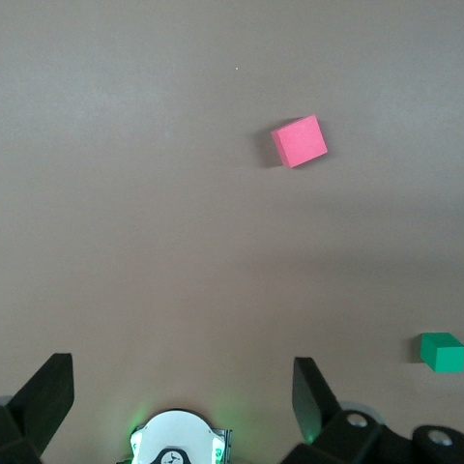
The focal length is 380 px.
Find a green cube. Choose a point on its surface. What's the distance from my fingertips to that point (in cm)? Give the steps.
Where the fingertips would meet: pixel (183, 377), depth ≈ 16.4 cm
Green cube: pixel (443, 352), depth ≈ 64.4 cm
Forward = object depth - fingertip depth = 64.4 - 16.4 = 48.0 cm
Right of the fingertips ≈ 42.0 cm
Down from the fingertips ≈ 13.9 cm
Straight-line distance = √(forward² + right² + down²) = √(48.0² + 42.0² + 13.9²) = 65.3 cm
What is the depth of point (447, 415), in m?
0.73
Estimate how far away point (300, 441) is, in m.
0.76
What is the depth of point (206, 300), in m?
0.69
